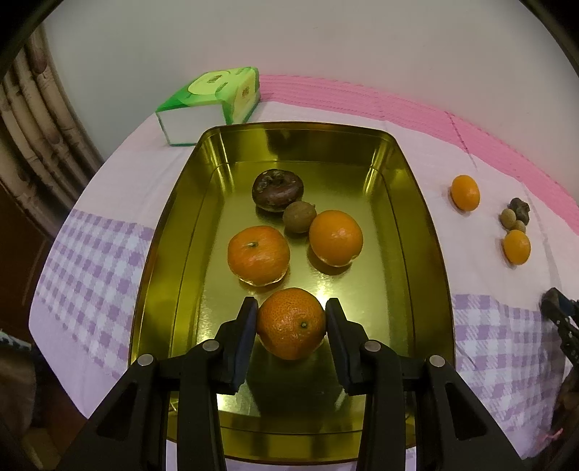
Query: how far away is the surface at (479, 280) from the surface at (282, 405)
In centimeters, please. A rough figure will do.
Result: The distance is about 20 centimeters.
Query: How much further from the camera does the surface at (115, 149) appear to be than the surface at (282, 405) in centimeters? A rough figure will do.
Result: The surface at (115, 149) sits 51 centimeters further back.
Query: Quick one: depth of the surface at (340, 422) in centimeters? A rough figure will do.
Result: About 11 centimeters from the camera.
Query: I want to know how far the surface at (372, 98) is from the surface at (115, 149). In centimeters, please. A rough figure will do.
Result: That's roughly 92 centimeters.
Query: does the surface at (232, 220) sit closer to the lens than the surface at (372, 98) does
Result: yes
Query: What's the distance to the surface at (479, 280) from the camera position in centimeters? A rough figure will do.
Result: The depth is 15 centimeters.
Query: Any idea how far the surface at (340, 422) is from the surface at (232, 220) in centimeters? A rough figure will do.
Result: Looks like 18 centimeters.
